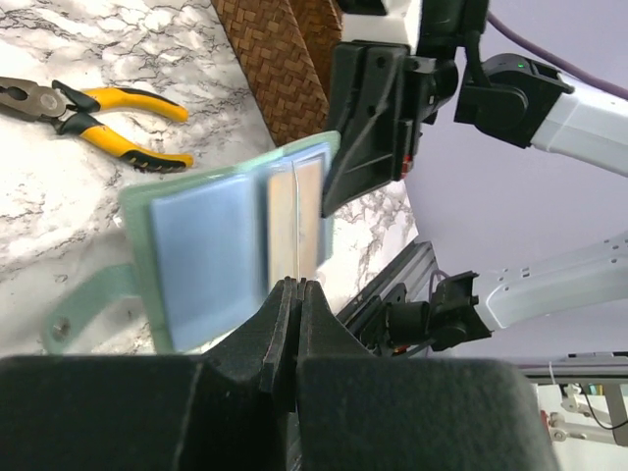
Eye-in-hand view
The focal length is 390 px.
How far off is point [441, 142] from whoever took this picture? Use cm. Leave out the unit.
76.2

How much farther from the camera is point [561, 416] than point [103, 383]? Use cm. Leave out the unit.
125.3

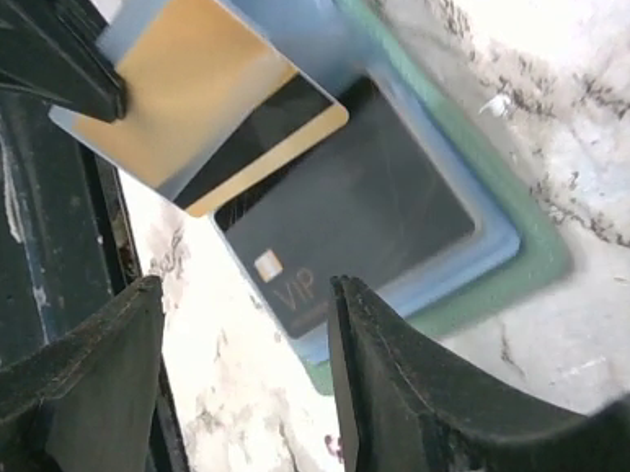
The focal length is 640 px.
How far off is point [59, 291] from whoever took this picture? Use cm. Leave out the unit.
33.4

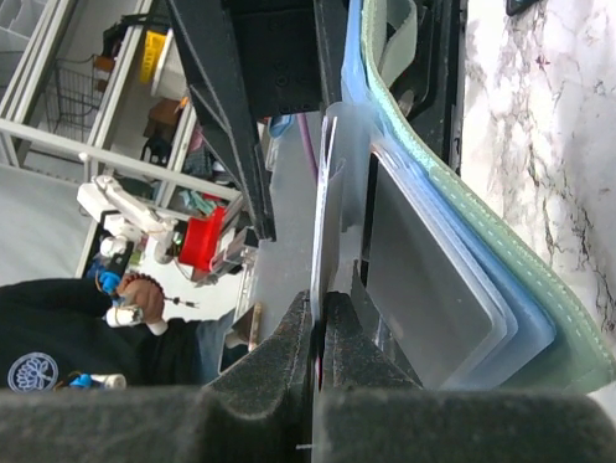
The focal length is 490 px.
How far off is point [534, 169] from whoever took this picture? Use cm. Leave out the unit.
27.2

